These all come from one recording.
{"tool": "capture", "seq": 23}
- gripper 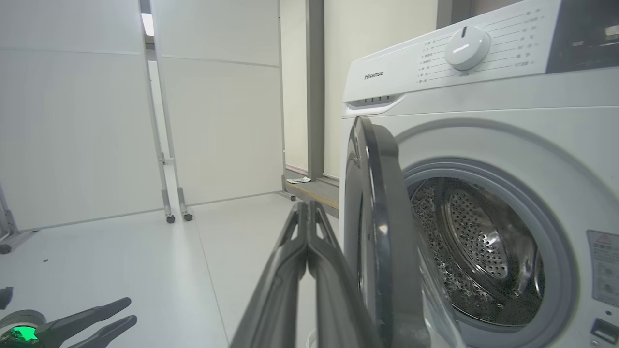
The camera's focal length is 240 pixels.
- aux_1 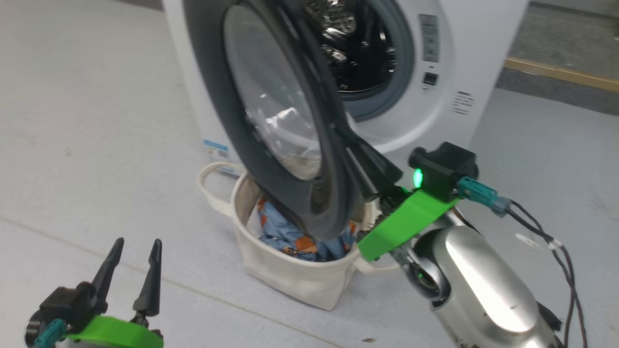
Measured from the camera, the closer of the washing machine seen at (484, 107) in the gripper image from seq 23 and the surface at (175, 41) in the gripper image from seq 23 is the washing machine seen at (484, 107) in the gripper image from seq 23.
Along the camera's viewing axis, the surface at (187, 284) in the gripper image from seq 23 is 1.08 m out.
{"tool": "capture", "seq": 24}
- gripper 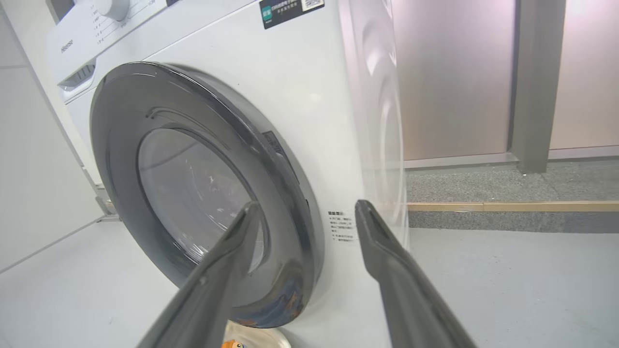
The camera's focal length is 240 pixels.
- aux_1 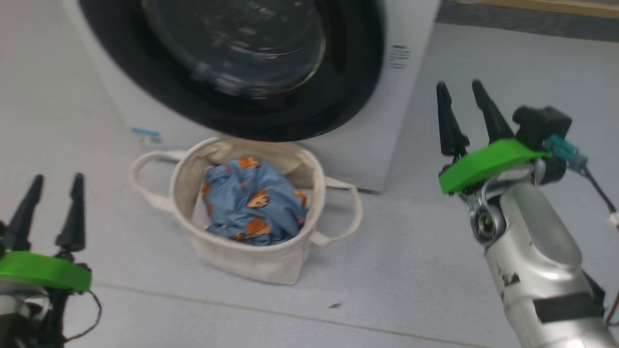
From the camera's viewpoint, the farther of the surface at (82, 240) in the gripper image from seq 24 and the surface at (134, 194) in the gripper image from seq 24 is the surface at (82, 240) in the gripper image from seq 24.
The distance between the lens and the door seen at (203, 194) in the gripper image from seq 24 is 0.48 m.
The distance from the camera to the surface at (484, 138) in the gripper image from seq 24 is 1.09 m.
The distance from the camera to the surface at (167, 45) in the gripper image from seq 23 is 1.64 m.
